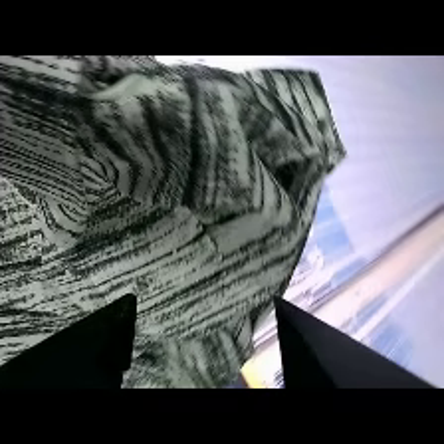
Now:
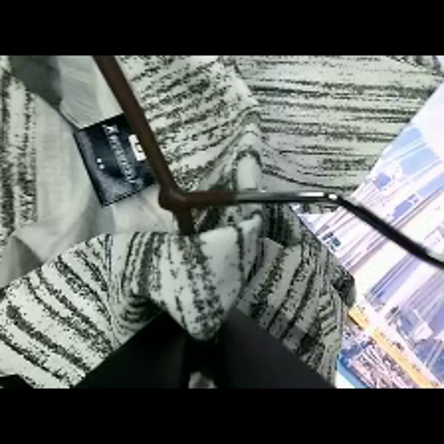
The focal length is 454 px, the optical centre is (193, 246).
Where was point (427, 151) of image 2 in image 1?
[339, 240]
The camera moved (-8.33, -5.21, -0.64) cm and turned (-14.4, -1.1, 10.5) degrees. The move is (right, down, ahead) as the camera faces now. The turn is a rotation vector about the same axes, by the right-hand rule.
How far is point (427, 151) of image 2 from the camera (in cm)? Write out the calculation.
Same point in image 1: (339, 240)
Lens distortion: small
Without the rotation = (339, 240) rotated by (14.4, 1.1, -10.5) degrees = (341, 94)
Shift in x = 341 - 427 = -86 px
Pixels from centre = 341 - 193 = 148 px
Depth = (focal length · move right - pixels from centre · move ahead) / shift = (454 · (-8.33) - 148 · (-0.64)) / (-86) = (-3781.82 - (-94.72)) / (-86) = -3687.1 / (-86) = 42.9 cm
